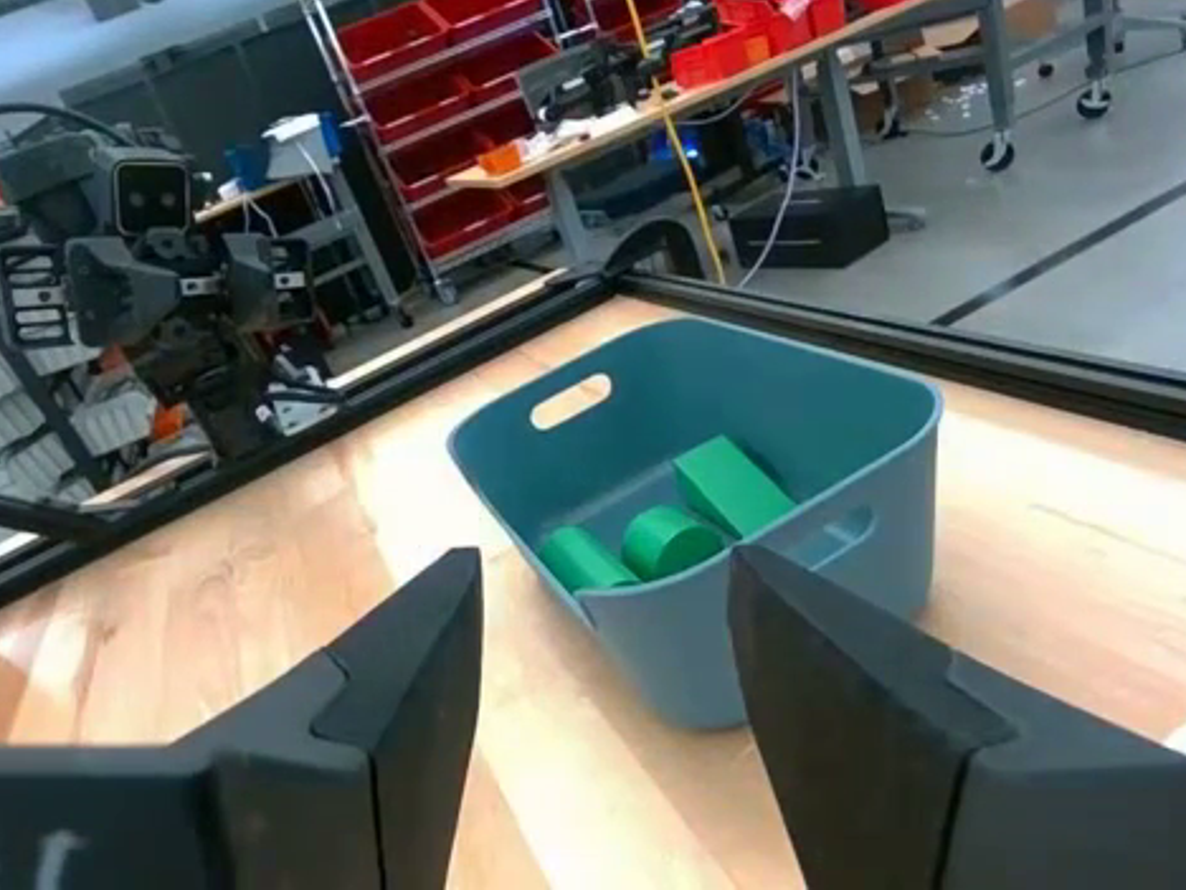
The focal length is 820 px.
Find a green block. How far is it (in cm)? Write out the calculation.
Pixel: (731, 493)
Opposite edges: (704, 513), (753, 464)
Apparent size = √((753 - 704)² + (513 - 464)²) = 69 px
Real size ≈ 3.4 cm
Distance from the camera = focal length × real size / apparent size = 820 × 3.4 / 69 = 40.4 cm
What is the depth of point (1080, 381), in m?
0.353
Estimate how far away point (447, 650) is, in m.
0.077
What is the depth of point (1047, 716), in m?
0.061
